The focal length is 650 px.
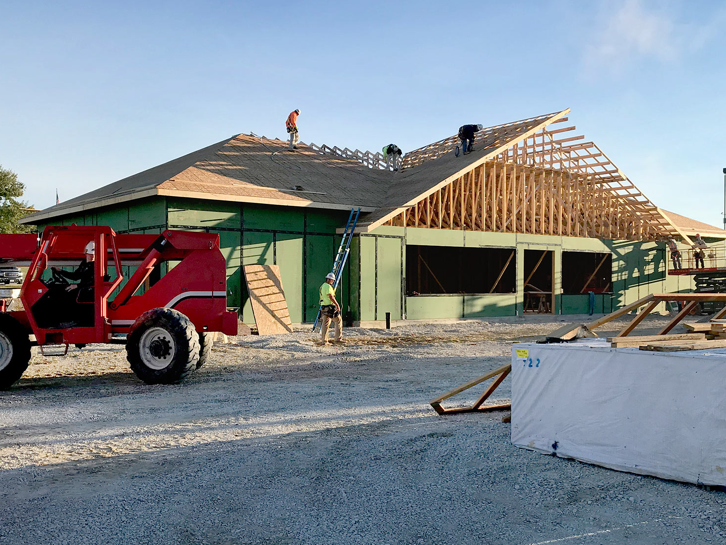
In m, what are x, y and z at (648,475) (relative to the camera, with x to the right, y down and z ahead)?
(2.52, 1.79, 5.63)

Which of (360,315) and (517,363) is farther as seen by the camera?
(360,315)

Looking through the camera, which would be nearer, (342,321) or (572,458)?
(572,458)

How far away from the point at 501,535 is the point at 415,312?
56.9 ft

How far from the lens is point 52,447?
6.93m

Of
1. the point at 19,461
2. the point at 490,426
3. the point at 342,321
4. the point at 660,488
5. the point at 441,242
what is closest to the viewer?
the point at 660,488

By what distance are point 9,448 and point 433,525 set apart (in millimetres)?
4733

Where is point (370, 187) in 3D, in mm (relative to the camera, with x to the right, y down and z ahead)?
(284, -3100, 23665)

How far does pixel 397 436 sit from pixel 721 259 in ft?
101

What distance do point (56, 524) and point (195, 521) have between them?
3.21 ft

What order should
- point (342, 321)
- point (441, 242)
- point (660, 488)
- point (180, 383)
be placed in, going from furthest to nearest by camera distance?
point (441, 242) → point (342, 321) → point (180, 383) → point (660, 488)

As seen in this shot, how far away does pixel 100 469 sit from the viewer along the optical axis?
20.2 feet

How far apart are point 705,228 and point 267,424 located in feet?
99.7

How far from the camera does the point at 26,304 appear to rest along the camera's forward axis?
427 inches

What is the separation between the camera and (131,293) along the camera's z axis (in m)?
11.5

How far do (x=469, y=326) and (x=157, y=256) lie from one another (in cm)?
1241

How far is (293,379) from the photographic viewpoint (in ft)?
37.5

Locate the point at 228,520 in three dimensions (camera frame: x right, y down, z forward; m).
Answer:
(-1.00, 1.84, 4.88)

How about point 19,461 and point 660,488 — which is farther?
point 19,461

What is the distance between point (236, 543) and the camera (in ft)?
14.7

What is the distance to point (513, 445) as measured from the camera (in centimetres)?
679

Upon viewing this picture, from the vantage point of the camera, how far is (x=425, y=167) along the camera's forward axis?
26229 millimetres

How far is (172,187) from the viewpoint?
57.3 feet
